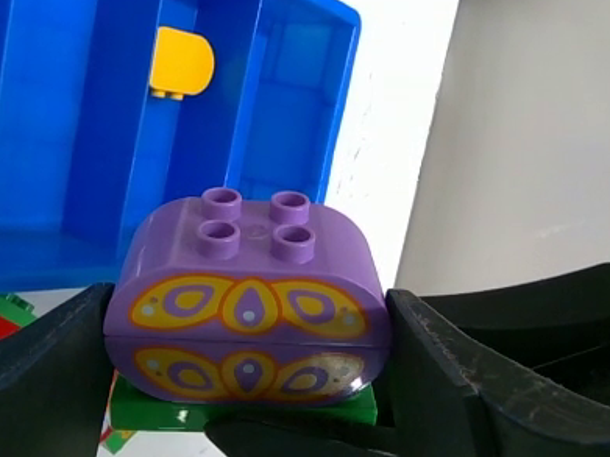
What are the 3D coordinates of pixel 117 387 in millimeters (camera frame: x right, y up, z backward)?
(-43, -37, -140)

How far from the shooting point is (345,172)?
25.85 inches

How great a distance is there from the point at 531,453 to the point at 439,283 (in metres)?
0.853

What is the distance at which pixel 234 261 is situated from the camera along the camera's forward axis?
0.127 meters

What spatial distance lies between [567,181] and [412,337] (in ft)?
2.478

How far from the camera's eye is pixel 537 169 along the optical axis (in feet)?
2.687

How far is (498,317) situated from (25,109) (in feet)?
0.941

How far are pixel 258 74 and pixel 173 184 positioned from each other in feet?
0.412

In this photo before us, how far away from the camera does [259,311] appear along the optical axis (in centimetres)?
12.7

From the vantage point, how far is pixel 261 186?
49.8 cm

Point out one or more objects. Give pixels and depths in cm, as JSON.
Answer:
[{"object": "purple oval lego", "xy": [245, 317], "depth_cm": 12.7}, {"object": "tray", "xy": [19, 86], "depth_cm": 33.9}, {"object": "green brick", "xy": [241, 407], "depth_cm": 14.3}]

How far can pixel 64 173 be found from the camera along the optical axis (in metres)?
0.376

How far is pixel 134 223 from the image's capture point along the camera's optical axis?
431mm

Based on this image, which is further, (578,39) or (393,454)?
(578,39)

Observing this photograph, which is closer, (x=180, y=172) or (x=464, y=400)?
(x=464, y=400)

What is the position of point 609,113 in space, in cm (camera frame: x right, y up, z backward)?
(37.3, 14.2, -76.9)

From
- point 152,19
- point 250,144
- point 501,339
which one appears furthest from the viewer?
point 250,144

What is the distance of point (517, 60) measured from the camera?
834 mm
